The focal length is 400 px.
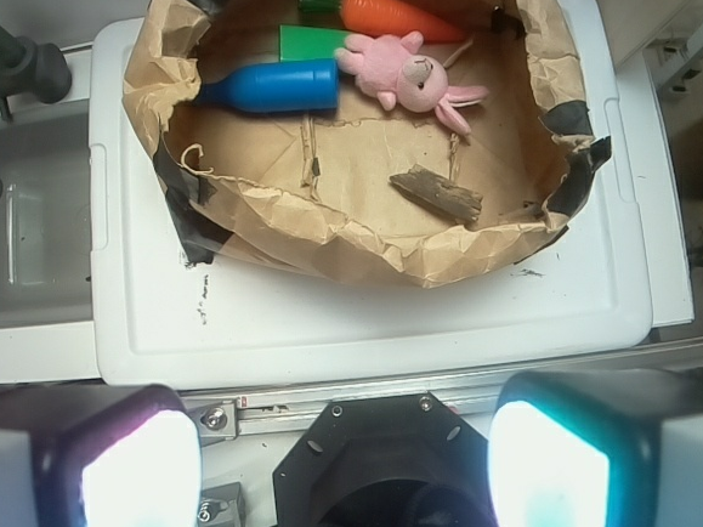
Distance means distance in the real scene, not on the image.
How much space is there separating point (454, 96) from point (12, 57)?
326 millimetres

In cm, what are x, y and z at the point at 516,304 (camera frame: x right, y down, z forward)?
(12.1, 3.0, 29.6)

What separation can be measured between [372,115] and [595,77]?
0.18m

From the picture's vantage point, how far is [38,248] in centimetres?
29.0

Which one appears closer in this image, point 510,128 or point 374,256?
point 374,256

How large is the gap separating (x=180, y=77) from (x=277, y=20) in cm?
14.0

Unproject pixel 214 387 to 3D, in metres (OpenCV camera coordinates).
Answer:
(-0.099, 0.090, 0.283)

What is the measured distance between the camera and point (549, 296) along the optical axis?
297 millimetres

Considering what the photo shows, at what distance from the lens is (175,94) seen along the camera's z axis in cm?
19.8

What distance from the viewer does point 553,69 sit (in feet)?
0.67

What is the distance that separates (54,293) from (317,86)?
0.25m

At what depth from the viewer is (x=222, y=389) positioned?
0.28 meters

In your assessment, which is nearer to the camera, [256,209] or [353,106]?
[256,209]

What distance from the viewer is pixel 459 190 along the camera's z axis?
285mm

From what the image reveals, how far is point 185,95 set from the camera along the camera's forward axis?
200mm

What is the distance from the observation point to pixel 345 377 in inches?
11.26

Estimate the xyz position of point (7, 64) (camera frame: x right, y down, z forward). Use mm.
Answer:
(-255, -149, 262)

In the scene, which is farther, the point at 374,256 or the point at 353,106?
the point at 353,106

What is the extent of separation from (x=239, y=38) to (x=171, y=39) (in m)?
0.12

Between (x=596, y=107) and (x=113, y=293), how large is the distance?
40.0cm

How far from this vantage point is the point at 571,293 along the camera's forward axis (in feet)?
0.98
